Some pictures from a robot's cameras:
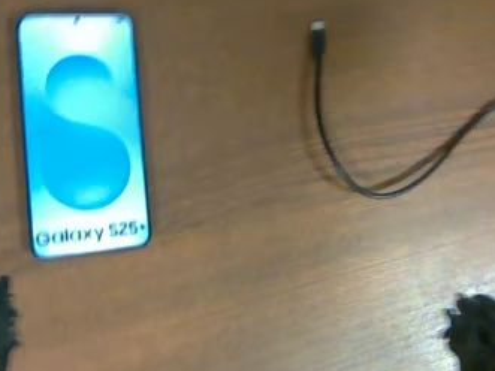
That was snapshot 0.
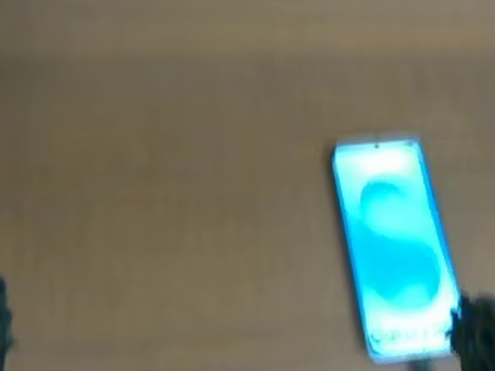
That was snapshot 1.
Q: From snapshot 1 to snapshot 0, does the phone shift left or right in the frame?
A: left
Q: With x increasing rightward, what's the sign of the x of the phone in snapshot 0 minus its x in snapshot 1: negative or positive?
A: negative
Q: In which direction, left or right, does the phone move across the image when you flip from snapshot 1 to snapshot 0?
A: left
